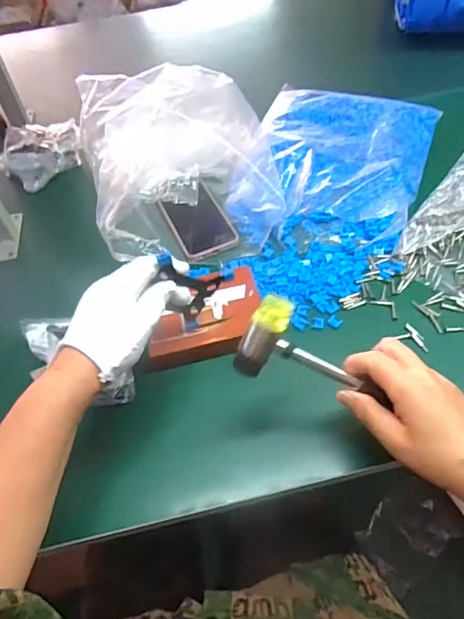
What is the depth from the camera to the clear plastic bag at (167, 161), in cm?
67.3
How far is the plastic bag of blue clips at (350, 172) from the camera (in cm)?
68.4
